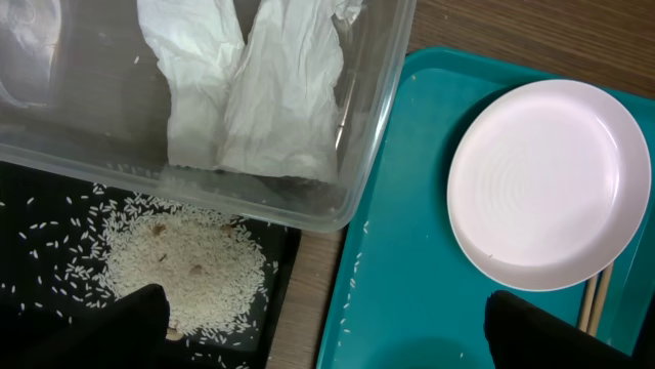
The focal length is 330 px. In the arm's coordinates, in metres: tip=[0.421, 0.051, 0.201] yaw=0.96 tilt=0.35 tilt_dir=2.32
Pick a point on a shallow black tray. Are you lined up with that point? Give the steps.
Shallow black tray: at (26, 183)
Spot straight below the gripper: (313, 223)
Gap right in the picture ≈ -0.239 m
Gap up in the picture ≈ 0.012 m
Picture right, in the arm's axes = (cos(yaw), sin(yaw)) = (cos(0.96), sin(0.96)) = (0.574, 0.819)
Picture up, in the arm's axes = (-sin(yaw), cos(yaw)) = (-0.819, 0.574)
Move = gap right × picture right + gap up × picture up = -0.239 × (0.574, 0.819) + 0.012 × (-0.819, 0.574) = (-0.147, -0.189) m
New position = tip + move = (0.421, 0.051) + (-0.147, -0.189) = (0.274, -0.138) m
Distance to move = √((-0.147)² + (-0.189)²) = 0.239 m
Lined up (within 0.02 m)? 0.239 ≥ 0.02, so no
